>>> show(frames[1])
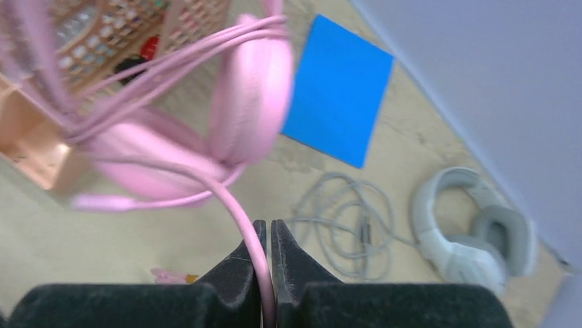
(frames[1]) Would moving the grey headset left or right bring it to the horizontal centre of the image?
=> left
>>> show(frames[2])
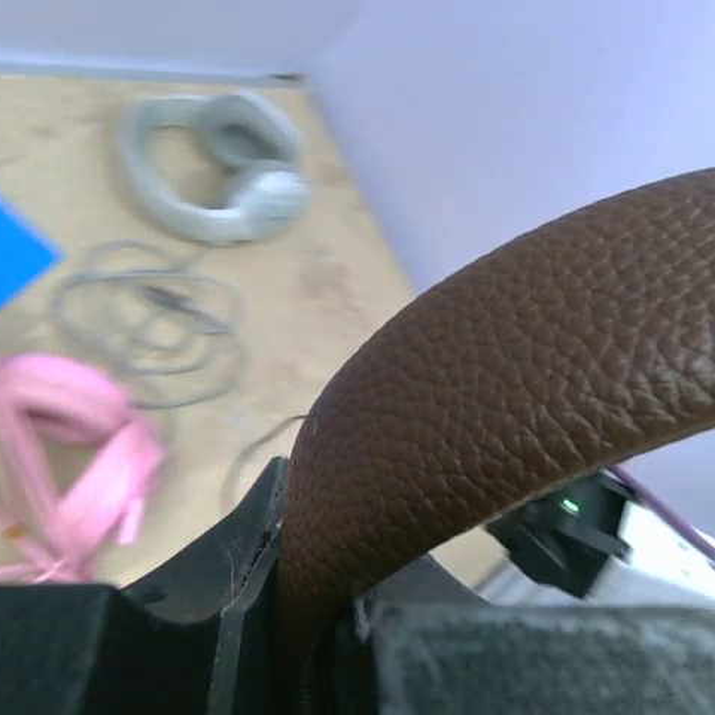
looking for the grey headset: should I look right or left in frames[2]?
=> left
